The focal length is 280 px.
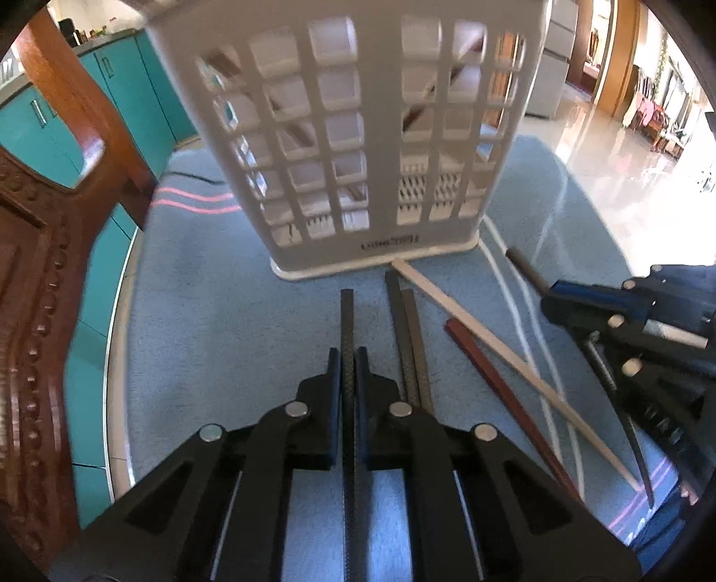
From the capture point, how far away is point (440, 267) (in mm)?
146

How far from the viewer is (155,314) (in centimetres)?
13.6

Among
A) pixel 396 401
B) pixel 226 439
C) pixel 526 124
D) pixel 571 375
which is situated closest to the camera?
pixel 226 439

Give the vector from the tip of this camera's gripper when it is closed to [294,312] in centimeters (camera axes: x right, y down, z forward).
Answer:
(-2.6, -2.3, 0.7)

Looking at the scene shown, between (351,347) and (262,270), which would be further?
(262,270)

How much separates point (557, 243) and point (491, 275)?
6.5 cm

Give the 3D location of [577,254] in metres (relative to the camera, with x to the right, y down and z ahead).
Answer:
(0.158, -0.023, 0.138)

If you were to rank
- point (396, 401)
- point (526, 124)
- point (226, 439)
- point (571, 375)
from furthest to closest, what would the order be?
1. point (526, 124)
2. point (571, 375)
3. point (396, 401)
4. point (226, 439)

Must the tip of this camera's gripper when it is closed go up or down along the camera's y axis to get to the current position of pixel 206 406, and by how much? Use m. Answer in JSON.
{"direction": "down", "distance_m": 0.022}

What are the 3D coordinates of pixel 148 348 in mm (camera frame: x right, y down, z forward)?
(-114, 34, 125)

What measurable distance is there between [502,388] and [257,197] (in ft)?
0.444

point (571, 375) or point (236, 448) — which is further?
point (571, 375)

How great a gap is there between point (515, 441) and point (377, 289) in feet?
0.344

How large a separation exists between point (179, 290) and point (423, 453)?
0.155m

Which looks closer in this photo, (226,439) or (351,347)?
(226,439)

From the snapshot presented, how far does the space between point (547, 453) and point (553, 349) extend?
0.055 meters

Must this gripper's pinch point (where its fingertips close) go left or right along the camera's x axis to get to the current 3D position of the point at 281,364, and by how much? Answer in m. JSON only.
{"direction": "left", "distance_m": 0.031}

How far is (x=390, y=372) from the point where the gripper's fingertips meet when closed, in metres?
0.023

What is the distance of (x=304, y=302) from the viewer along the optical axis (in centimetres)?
14.0

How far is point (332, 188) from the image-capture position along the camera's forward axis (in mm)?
103

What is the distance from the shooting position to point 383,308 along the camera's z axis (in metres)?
0.136

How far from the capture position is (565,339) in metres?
0.115

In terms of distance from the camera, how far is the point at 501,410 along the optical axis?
10.3cm

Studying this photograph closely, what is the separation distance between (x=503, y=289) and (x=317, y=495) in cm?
13.9

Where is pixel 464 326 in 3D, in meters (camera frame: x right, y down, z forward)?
(0.058, 0.018, 0.126)

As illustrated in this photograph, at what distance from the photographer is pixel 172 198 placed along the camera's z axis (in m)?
0.174

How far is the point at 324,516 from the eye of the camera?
86 millimetres
